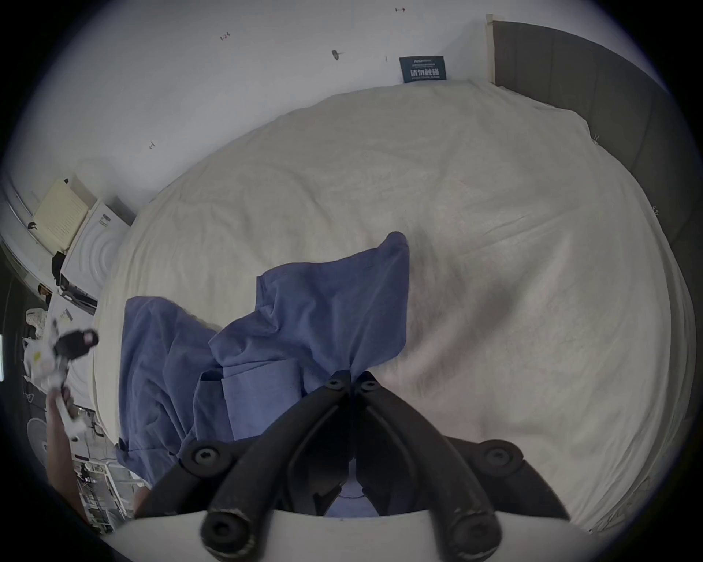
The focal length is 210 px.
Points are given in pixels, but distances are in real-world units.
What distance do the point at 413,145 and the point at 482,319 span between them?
0.879 feet

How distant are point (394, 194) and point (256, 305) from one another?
19.5 centimetres

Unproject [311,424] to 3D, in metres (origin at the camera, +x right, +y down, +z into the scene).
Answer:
(-0.014, 0.051, 0.063)

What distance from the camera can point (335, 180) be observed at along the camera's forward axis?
265mm

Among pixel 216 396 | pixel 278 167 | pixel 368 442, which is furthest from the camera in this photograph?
pixel 278 167

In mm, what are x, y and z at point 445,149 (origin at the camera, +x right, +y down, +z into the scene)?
(136, -192, 243)

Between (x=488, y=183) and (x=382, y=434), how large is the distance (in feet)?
0.87

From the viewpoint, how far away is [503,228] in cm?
16.8

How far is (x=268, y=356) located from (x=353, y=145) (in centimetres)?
33.6

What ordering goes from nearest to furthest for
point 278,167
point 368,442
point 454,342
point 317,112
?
point 368,442, point 454,342, point 278,167, point 317,112

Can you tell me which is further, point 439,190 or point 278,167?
point 278,167

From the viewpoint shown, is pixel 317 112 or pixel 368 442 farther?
pixel 317 112

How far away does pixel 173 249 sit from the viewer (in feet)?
1.10

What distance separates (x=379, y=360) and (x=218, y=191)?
47.6 cm

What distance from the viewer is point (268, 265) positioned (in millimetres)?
228

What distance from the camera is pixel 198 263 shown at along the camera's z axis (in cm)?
27.7

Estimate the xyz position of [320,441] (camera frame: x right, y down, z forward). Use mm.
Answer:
(-11, 59, 62)

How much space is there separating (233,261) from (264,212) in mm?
85

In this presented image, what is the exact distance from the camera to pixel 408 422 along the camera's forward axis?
0.204 feet

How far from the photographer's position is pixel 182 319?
0.23m

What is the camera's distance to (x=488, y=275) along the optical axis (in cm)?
15.6

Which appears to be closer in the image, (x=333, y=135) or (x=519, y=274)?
(x=519, y=274)

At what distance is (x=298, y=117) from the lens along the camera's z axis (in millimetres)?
506
